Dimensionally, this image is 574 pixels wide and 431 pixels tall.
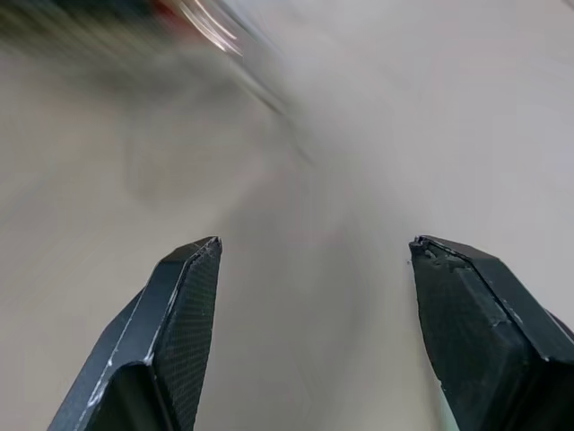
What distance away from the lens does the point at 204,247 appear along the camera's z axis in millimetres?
88

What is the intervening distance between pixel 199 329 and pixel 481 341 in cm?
5.7

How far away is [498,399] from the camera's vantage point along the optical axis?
6.0 cm

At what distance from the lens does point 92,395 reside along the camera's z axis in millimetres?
55

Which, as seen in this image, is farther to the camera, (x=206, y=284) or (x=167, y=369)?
(x=206, y=284)

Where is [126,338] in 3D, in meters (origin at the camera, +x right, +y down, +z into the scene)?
(-0.027, 0.021, 0.061)

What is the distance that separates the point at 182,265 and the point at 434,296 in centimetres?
5.9

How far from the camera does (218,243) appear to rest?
98 millimetres

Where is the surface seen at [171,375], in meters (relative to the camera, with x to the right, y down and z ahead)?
(-0.020, 0.029, 0.063)

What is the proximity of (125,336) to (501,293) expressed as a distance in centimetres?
6.9

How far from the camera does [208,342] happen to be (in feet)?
0.278

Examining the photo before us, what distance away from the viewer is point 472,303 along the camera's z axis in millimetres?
68

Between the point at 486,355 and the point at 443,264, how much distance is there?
0.022m

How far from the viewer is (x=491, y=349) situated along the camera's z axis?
62 millimetres

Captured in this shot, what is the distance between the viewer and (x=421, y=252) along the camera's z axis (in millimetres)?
95

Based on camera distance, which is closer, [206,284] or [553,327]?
[553,327]

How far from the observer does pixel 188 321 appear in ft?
0.233

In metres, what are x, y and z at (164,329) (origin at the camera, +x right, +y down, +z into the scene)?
(-0.021, 0.020, 0.062)

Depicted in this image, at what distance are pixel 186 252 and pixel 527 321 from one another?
0.228ft

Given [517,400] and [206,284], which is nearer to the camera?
[517,400]
